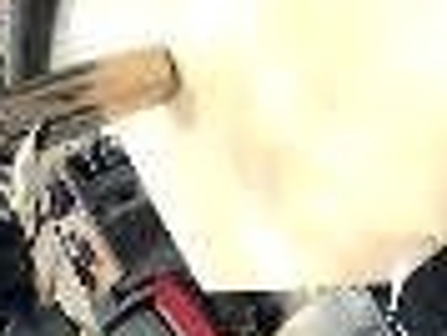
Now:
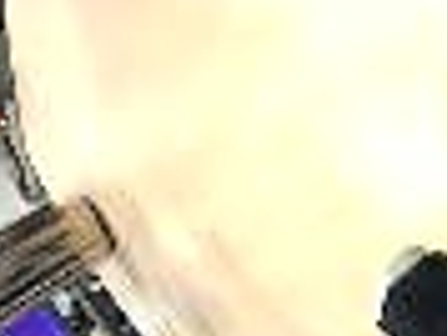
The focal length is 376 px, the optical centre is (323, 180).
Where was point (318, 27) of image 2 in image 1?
out of view
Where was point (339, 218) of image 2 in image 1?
[432, 37]
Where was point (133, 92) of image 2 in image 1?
out of view
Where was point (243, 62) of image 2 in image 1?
out of view
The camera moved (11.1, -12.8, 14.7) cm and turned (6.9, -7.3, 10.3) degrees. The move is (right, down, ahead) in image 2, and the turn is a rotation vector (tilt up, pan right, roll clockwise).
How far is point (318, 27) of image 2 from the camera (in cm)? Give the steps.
Match in image 1: out of view, so can't triangulate
Depth: about 13.5 cm
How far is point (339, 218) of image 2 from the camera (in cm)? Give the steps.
Match in image 1: (432, 37)
Lens distortion: too large to triangulate
Depth: about 17.5 cm
